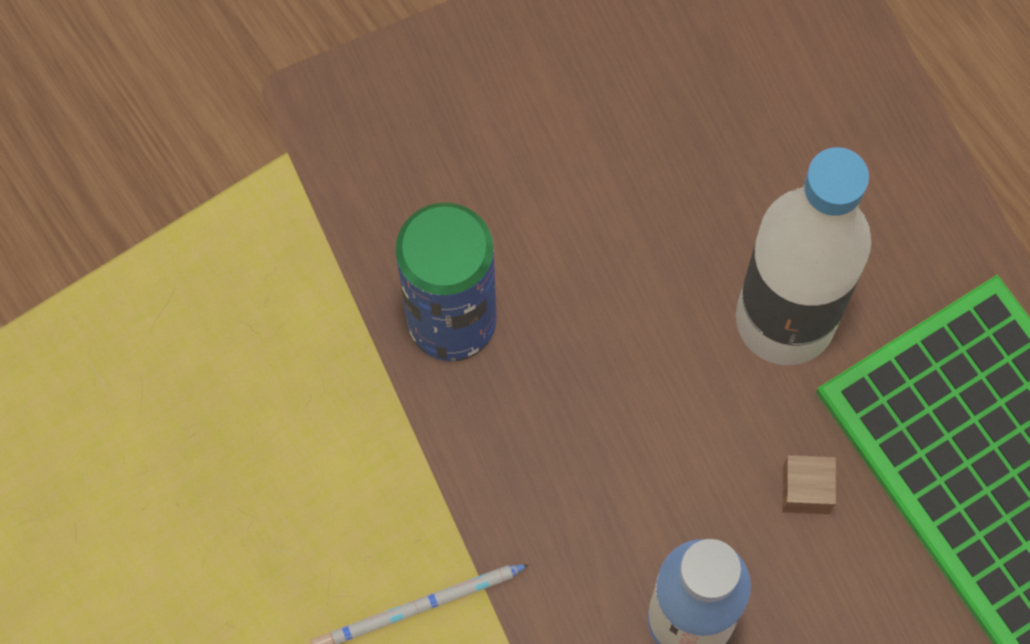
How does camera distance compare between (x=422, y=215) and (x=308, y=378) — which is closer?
(x=422, y=215)

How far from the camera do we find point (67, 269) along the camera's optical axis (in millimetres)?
1965

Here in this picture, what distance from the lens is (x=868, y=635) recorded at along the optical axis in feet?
4.12

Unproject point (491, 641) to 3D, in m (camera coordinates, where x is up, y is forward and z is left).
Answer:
(-0.182, 1.257, 0.014)

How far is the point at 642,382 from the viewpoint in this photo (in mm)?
1302

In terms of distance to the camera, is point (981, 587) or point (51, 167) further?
point (51, 167)

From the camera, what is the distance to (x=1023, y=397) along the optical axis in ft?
4.20

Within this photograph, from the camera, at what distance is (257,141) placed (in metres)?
2.00

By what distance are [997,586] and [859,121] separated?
0.979 feet

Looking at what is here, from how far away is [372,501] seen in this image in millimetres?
1282

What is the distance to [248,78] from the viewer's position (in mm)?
2020

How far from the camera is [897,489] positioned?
49.91 inches

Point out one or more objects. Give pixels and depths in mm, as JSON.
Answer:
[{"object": "pen", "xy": [419, 605], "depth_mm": 1255}, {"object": "cube", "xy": [809, 485], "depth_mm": 1255}]

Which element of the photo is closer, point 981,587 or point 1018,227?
point 981,587

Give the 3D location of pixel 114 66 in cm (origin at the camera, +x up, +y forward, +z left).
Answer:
(23.5, 202.4, 36.7)

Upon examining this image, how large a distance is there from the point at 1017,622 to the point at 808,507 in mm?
133

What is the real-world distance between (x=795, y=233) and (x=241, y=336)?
1.163ft

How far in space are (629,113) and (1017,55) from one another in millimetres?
783
